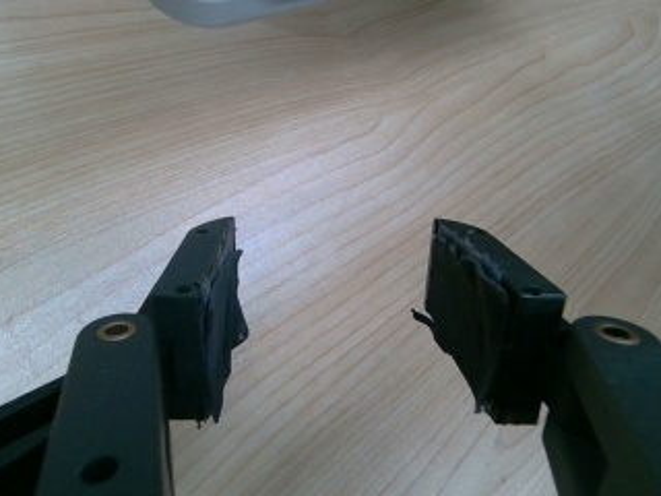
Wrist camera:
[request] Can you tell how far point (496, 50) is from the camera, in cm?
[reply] 27.3 cm.
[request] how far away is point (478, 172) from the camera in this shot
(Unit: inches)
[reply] 8.7 in.
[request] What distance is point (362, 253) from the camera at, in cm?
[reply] 17.2 cm.
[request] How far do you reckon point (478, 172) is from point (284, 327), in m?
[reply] 0.128 m.
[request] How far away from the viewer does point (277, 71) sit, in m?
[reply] 0.192 m.
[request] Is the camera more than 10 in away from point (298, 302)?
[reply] Nope.
